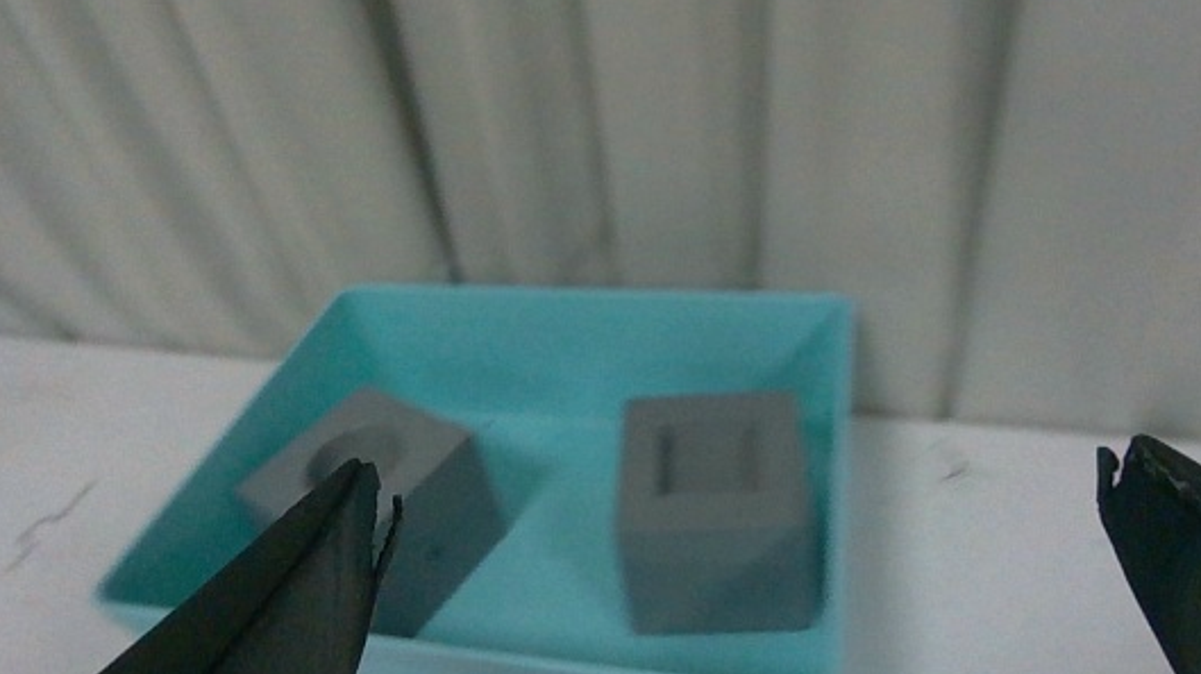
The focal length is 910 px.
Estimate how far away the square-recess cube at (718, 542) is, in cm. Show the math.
Actual size ≈ 11.3 cm
Endpoints: (712, 396), (722, 632)
Size in the image = √((722 - 712)² + (632 - 396)²) = 236 px
Depth = focal length · actual size / size in the image = 910 · 11.3 / 236 = 43.6 cm
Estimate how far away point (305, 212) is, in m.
0.561
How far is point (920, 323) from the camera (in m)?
0.509
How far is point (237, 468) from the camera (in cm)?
46.6
